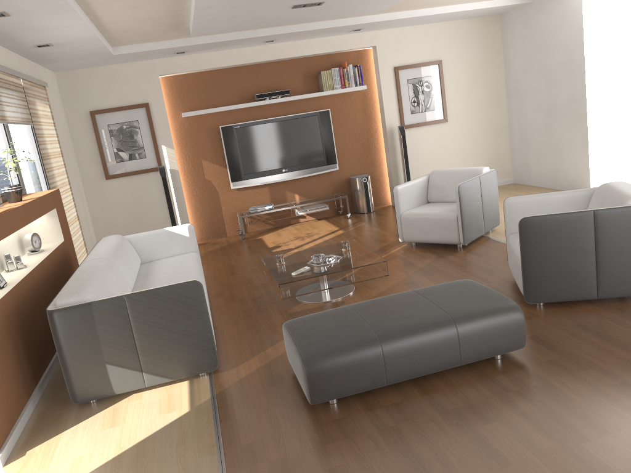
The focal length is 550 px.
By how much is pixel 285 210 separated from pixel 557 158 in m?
3.84

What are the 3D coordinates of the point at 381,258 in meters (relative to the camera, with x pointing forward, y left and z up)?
(4.46, -0.54, -0.18)

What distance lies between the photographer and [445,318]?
2.99 metres

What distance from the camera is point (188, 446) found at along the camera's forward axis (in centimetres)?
277

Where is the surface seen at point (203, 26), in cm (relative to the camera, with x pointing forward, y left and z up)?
(534, 109, 205)

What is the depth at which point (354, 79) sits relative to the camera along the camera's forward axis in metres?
7.77

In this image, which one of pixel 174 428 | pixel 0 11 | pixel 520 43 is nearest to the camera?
pixel 174 428

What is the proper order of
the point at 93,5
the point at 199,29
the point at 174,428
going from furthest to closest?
1. the point at 199,29
2. the point at 93,5
3. the point at 174,428

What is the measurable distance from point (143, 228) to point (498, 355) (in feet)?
17.9

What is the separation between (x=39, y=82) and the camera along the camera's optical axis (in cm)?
573

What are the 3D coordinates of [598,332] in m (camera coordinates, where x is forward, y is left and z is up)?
(3.28, -1.69, -0.58)

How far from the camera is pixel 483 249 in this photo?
5327 millimetres

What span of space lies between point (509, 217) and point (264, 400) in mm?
2422

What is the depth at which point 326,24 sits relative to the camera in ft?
21.9

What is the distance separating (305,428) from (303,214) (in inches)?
202

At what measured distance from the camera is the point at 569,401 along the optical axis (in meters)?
2.64

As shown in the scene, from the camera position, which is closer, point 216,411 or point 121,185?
point 216,411

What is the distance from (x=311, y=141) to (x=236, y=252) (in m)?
2.10

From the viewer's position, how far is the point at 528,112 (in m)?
7.84

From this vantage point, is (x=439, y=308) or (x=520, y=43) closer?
(x=439, y=308)

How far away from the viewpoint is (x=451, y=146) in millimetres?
8204

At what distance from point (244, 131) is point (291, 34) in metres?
1.50

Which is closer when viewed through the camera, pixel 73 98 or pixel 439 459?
pixel 439 459
